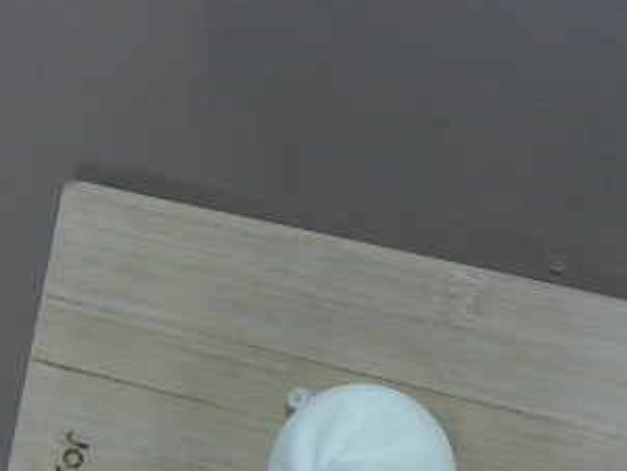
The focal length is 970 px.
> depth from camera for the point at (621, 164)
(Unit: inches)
12.5 in, roughly.
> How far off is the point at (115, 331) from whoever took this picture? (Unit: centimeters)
33.7 cm.
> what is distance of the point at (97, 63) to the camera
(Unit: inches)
Somewhere near 14.0 in.
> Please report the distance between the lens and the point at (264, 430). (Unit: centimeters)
Around 32.5 cm.
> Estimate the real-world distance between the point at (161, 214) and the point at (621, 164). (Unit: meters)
Just about 0.156 m.
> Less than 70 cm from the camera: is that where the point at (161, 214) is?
yes
